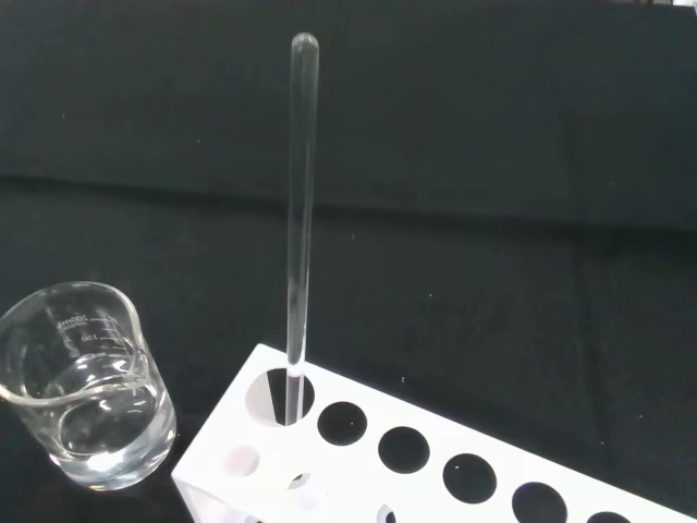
> Give me the range from the camera to the rod at (300, 208).
23.2 cm.
> Identify the one closer to the camera: the surface at (612, 355) or the surface at (302, 104).
The surface at (302, 104).
> Estimate the real-world distance between the rod at (300, 208) and the surface at (102, 233).
29.2 cm.
> Could you tell me how far apart the surface at (115, 193) and the surface at (302, 104) really are?
34.2 cm.
> distance from camera to the surface at (430, 31)?
65.3 cm.
> So is the surface at (115, 193) further from the camera than 39 cm, would you say? Yes or no?
Yes.
